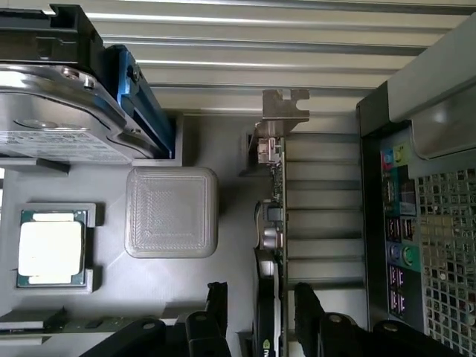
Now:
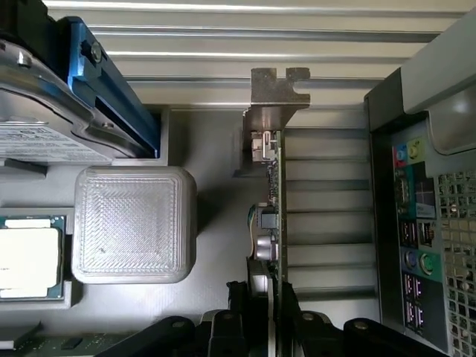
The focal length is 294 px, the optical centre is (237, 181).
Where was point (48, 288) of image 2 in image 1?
[72, 276]
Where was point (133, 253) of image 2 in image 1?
[173, 234]
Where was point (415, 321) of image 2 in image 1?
[398, 308]
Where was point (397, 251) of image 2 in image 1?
[383, 245]
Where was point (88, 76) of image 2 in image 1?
[132, 94]
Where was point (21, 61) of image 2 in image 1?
[86, 84]
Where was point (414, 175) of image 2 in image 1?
[399, 177]
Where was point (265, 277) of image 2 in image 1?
[271, 262]
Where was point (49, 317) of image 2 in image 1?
[72, 301]
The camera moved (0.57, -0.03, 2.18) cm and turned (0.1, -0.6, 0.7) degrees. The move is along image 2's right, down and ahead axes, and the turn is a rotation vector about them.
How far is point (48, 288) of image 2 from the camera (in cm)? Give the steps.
In image 1: (72, 276)
Lens distortion: small
With the camera's turn undone = (72, 276) rotated by (-0.1, 0.6, -0.7) degrees = (77, 278)
Shift in x = 77 - 48 = 29 px
Pixels from centre = 77 - 237 = -160 px
Depth = (focal length * move right - pixels from centre * move ahead) / shift = (294 * 0.57 - (-160) * 2.18) / 29 = (167.58 - (-348.8)) / 29 = 516.38 / 29 = 17.8 cm
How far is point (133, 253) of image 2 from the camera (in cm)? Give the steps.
In image 1: (173, 234)
Lens distortion: small
With the camera's turn undone = (173, 234) rotated by (-0.1, 0.6, -0.7) degrees = (177, 235)
Shift in x = 177 - 133 = 44 px
Pixels from centre = 177 - 237 = -60 px
Depth = (focal length * move right - pixels from centre * move ahead) / shift = (294 * 0.57 - (-60) * 2.18) / 44 = (167.58 - (-130.8)) / 44 = 298.38 / 44 = 6.8 cm
